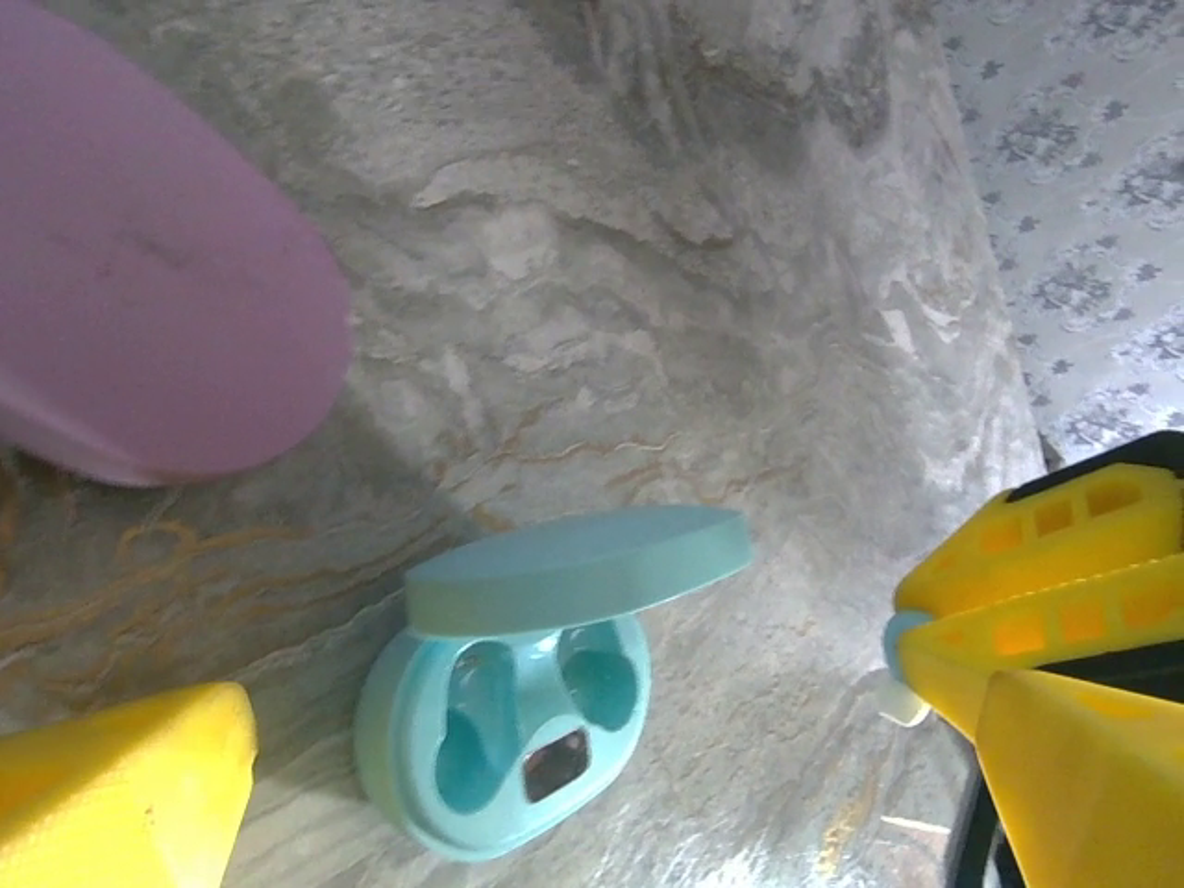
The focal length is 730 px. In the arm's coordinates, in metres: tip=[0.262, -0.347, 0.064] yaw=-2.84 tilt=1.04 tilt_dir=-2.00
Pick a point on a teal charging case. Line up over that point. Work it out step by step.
Teal charging case: pixel (504, 707)
Where the gripper would land: (455, 701)
Error right in the image ≈ 0.008 m
Error up in the image ≈ -0.001 m
Image right, in the arm's axes = (cos(yaw), sin(yaw)) = (cos(-2.84), sin(-2.84)) = (-0.955, -0.297)
Image up, in the arm's axes = (-sin(yaw), cos(yaw)) = (0.297, -0.955)
Move = error right × image right + error up × image up = 0.008 × (-0.955, -0.297) + (-0.001) × (0.297, -0.955) = (-0.008, -0.001) m
Target = tip + move = (0.262, -0.347) + (-0.008, -0.001) = (0.254, -0.348) m
Distance to move = √((-0.008)² + (-0.001)²) = 0.008 m
Already lined up (within 0.02 m)? 0.008 < 0.02, so yes
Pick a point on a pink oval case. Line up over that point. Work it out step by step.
Pink oval case: pixel (174, 300)
Where the gripper would land: (455, 701)
Error right in the image ≈ -0.052 m
Error up in the image ≈ 0.045 m
Image right, in the arm's axes = (cos(yaw), sin(yaw)) = (cos(-2.84), sin(-2.84)) = (-0.955, -0.297)
Image up, in the arm's axes = (-sin(yaw), cos(yaw)) = (0.297, -0.955)
Move = error right × image right + error up × image up = -0.052 × (-0.955, -0.297) + 0.045 × (0.297, -0.955) = (0.063, -0.028) m
Target = tip + move = (0.262, -0.347) + (0.063, -0.028) = (0.325, -0.375) m
Distance to move = √(0.063² + (-0.028)²) = 0.069 m
Already lined up (within 0.02 m)? 0.069 ≥ 0.02, so no
